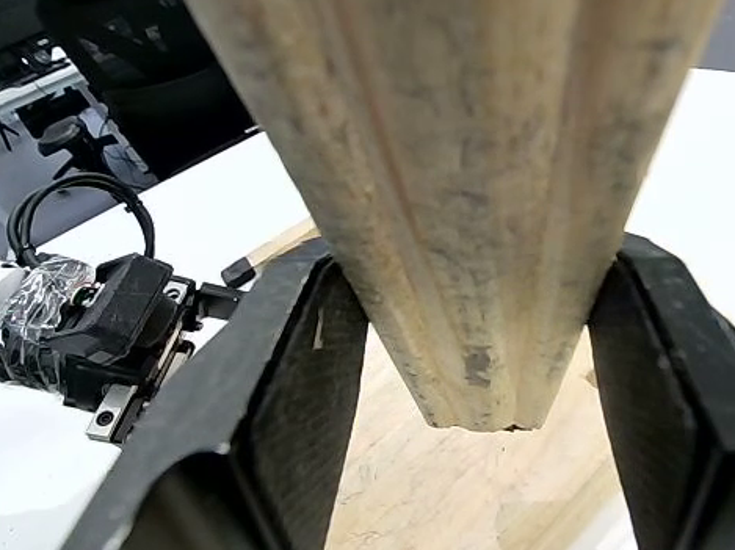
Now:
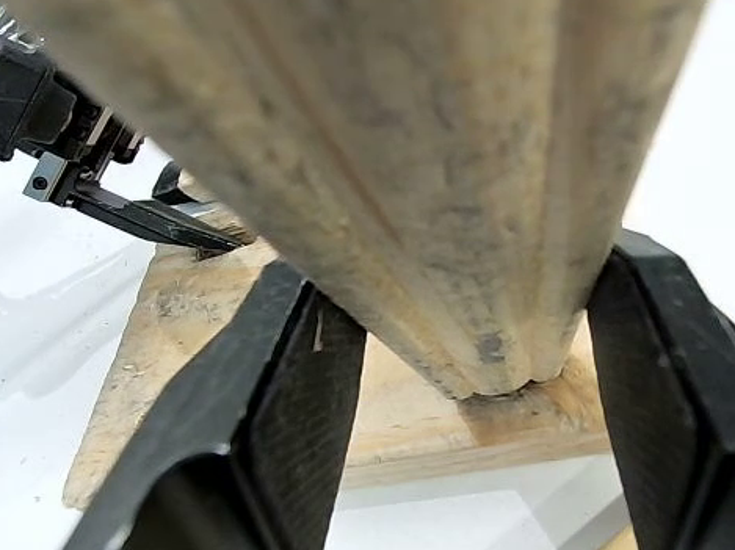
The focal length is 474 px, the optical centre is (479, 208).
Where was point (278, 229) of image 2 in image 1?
on the gripper
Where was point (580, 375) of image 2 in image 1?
hidden
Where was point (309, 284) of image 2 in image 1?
on the gripper
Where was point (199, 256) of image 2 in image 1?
hidden
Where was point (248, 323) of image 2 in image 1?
on the gripper
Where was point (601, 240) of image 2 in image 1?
on the gripper
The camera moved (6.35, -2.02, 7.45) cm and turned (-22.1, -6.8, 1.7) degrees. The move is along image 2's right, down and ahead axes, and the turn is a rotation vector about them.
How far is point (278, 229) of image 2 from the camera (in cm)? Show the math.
Match in image 1: it moves with the camera, so can't triangulate
Depth by eye ≈ 5.3 cm
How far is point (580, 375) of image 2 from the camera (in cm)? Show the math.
Match in image 1: hidden, so can't triangulate
Depth by eye ≈ 13.3 cm
